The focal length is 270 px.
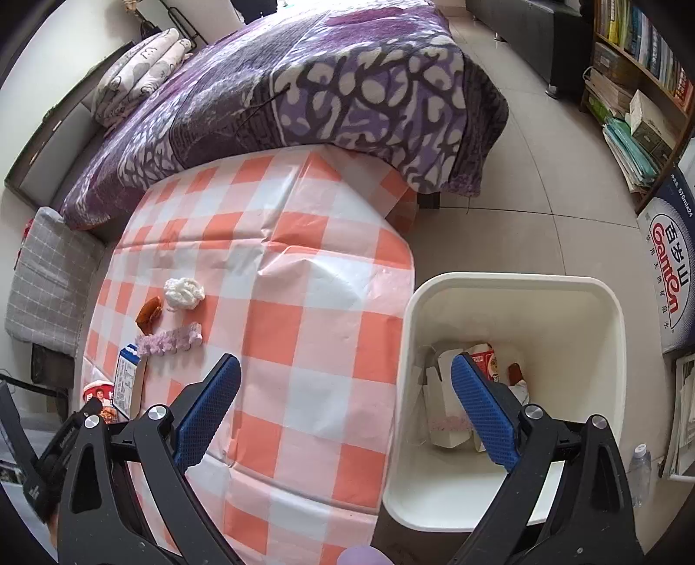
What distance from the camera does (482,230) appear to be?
1.635ft

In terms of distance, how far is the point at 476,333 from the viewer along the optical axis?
14.23 inches

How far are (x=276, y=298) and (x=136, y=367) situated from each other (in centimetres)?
23.5

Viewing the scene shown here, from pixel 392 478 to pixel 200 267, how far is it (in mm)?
309

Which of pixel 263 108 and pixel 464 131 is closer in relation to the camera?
pixel 464 131

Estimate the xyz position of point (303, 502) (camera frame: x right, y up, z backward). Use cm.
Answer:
(-3.9, -19.2, -17.6)

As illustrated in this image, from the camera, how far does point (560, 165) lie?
0.495 m

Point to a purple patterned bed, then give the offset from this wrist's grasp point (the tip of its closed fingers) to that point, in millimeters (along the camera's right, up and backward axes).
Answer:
(304, 87), offset (-62, 317, -176)

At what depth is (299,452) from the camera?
0.643ft

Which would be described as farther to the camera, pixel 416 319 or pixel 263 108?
pixel 263 108

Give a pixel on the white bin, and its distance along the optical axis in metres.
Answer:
[513, 283], 0.200 metres

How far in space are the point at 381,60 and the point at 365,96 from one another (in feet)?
0.195

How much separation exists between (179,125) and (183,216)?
21.8 cm

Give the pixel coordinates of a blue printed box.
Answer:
[669, 261]

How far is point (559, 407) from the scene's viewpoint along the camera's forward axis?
0.242m

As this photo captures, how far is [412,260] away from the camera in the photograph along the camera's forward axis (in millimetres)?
273

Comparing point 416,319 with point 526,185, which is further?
point 526,185

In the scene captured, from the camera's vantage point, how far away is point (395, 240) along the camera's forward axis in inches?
11.19

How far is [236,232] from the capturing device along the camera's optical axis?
294 mm

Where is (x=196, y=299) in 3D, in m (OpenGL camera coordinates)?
(-0.170, -0.018, -0.268)
